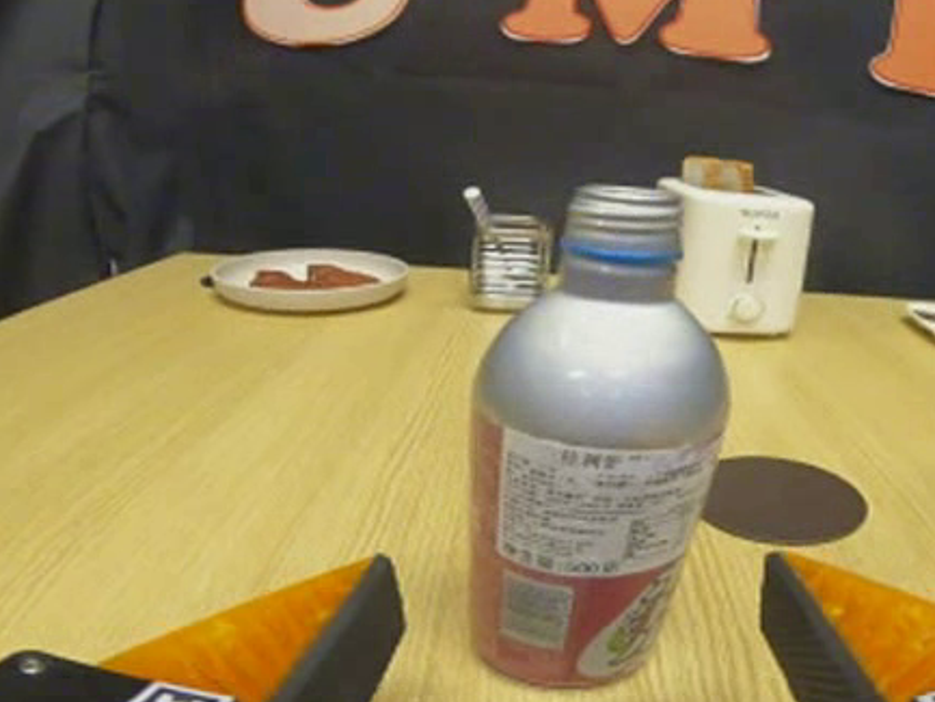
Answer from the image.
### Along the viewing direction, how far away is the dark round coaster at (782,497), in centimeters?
Around 31.9 cm.

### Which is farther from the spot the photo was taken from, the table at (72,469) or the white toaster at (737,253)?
The white toaster is further away.

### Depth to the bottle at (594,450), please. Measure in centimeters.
Estimated at 15.0 cm.

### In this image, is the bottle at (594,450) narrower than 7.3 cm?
yes

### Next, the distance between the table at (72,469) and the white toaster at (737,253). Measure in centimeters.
Best guess: 50.5 cm.

